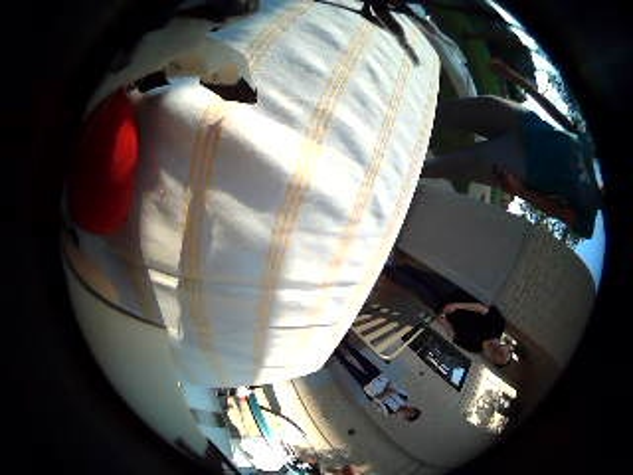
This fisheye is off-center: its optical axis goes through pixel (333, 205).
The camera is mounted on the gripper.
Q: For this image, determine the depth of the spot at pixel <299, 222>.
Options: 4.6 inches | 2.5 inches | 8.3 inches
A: 4.6 inches
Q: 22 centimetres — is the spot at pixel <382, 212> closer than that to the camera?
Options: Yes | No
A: Yes
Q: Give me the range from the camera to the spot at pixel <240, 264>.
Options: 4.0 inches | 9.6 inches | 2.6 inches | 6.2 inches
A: 4.0 inches
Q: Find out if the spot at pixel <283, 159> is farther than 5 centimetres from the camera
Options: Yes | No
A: Yes
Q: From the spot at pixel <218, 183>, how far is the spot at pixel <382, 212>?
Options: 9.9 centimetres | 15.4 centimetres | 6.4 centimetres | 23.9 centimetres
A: 15.4 centimetres
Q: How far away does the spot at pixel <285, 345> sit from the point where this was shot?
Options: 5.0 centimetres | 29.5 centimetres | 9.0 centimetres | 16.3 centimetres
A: 16.3 centimetres
